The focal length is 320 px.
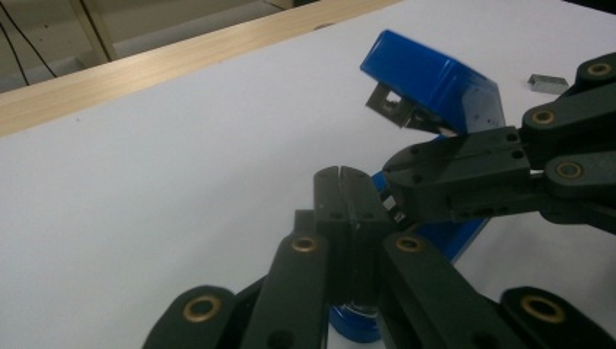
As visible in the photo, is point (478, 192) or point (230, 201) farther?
point (230, 201)

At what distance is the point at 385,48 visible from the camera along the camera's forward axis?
0.087 m

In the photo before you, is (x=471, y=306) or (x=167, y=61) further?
(x=167, y=61)

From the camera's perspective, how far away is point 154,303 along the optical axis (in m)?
0.128

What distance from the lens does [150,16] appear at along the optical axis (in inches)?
46.61

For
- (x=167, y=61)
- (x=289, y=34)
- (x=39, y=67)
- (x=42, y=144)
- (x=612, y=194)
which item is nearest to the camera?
(x=612, y=194)

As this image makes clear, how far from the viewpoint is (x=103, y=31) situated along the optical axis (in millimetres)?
1103

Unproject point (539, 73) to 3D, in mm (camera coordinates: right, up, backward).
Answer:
(197, 85, -263)

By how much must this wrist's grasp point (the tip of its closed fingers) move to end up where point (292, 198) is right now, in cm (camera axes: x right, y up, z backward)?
(-1.8, -0.6, -5.5)

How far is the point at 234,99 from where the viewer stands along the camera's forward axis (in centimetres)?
22.6

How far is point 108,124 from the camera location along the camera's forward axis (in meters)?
0.203

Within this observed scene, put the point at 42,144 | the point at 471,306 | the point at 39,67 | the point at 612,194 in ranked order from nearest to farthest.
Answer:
the point at 471,306 → the point at 612,194 → the point at 42,144 → the point at 39,67

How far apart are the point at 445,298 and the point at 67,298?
149 millimetres

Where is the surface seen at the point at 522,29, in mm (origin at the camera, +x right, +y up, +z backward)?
(223, 149, -323)

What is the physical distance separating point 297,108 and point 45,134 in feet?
0.524

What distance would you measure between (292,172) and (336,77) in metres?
0.107

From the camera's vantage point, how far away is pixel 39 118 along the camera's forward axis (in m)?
0.236

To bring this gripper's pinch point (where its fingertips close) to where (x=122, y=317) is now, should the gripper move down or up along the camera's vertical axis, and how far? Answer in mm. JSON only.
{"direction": "down", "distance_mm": 51}

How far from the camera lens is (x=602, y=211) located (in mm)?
77

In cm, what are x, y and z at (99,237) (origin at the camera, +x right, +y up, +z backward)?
(-9.8, -3.0, -14.8)

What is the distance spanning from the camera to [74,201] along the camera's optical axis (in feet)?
0.531

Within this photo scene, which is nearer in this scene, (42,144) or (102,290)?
(102,290)

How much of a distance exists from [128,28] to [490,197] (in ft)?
4.574

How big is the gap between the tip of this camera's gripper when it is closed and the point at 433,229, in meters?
0.054

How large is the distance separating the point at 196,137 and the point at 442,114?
15.4 centimetres

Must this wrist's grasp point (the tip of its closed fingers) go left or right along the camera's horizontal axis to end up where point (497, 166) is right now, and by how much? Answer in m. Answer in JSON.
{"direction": "right", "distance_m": 0.041}
